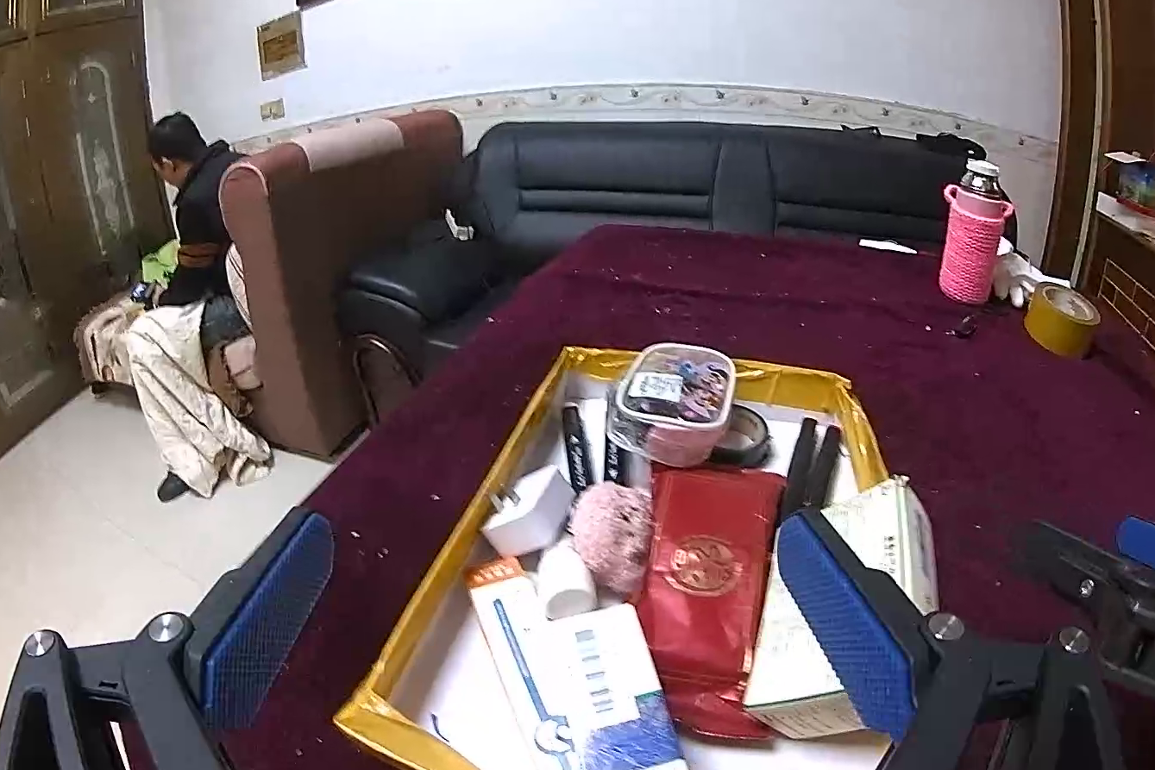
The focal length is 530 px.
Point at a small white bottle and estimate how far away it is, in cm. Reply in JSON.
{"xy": [568, 579], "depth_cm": 23.2}
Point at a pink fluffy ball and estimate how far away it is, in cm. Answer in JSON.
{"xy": [615, 545], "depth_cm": 24.2}
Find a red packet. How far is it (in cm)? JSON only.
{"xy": [706, 579], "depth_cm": 23.1}
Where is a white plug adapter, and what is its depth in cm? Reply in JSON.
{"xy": [529, 510], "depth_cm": 25.8}
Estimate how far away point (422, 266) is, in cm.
143.5
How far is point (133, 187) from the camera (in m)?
2.235
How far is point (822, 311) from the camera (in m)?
0.536
